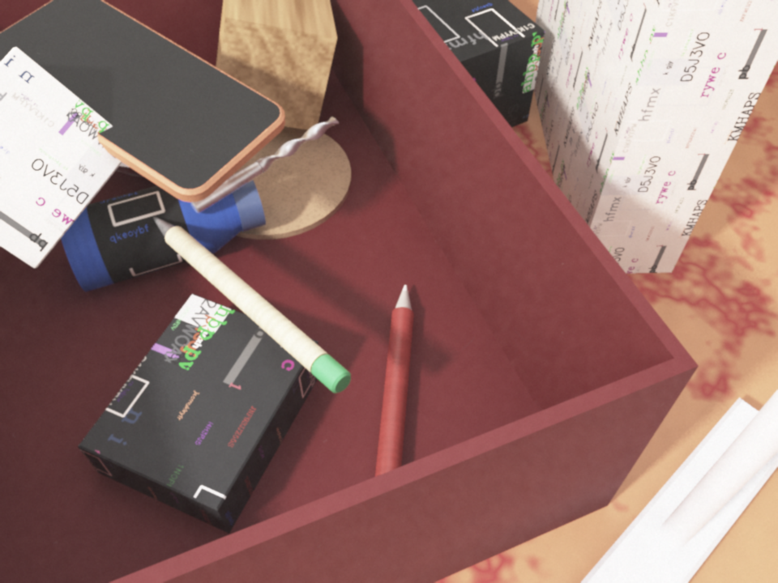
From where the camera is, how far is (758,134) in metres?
0.477

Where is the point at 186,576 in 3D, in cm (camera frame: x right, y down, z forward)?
(-5.4, 7.6, 19.5)

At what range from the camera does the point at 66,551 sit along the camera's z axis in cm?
31.2

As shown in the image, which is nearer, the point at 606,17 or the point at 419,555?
the point at 419,555

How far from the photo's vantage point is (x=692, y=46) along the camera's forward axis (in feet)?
0.955

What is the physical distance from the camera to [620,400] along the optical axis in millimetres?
227

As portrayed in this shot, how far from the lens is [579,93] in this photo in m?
0.392

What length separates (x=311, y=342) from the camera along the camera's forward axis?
1.008 feet

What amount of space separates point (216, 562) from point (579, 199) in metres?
0.276

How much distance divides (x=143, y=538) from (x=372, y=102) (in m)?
0.276

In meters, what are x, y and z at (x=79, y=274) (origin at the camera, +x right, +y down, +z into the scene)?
(-0.156, -0.008, 0.369)

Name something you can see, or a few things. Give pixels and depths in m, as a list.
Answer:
- marker (395, 387): 0.348 m
- box (201, 414): 0.319 m

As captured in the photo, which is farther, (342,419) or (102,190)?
(102,190)

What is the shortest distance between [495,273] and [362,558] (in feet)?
0.513

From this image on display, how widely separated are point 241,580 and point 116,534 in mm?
129

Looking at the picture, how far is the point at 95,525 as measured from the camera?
31.9 centimetres

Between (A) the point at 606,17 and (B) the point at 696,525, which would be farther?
(A) the point at 606,17

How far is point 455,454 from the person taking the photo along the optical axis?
214mm
